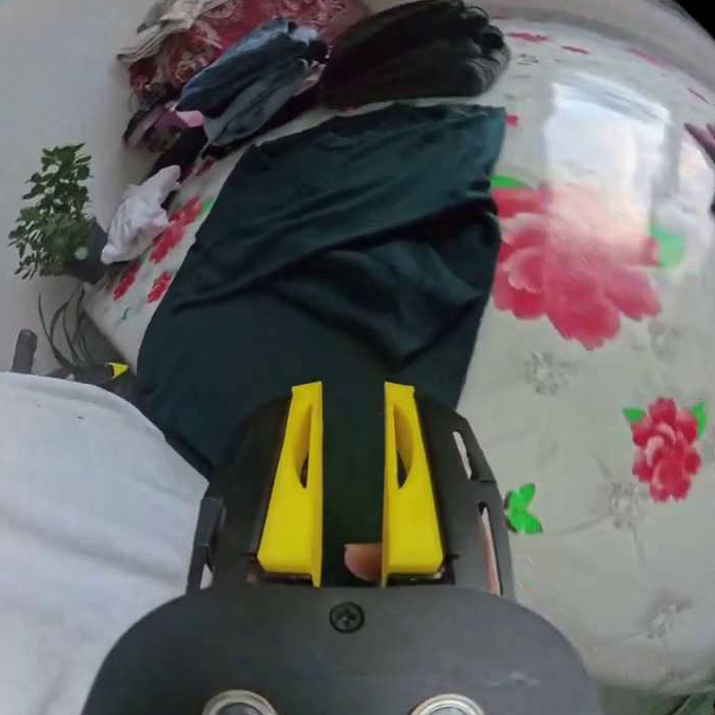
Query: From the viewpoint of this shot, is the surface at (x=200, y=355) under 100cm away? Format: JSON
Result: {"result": true}
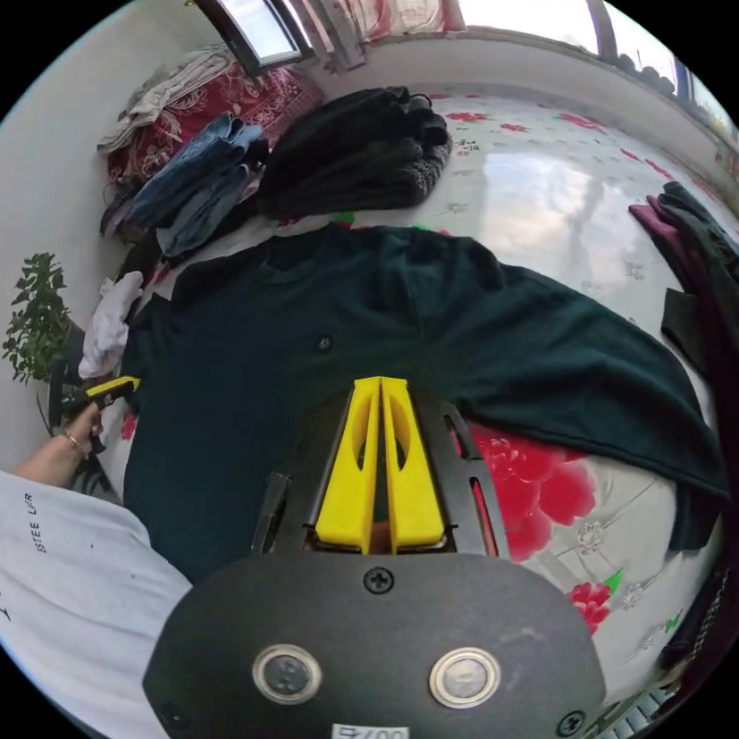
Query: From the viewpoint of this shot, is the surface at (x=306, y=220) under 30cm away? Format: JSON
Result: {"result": false}
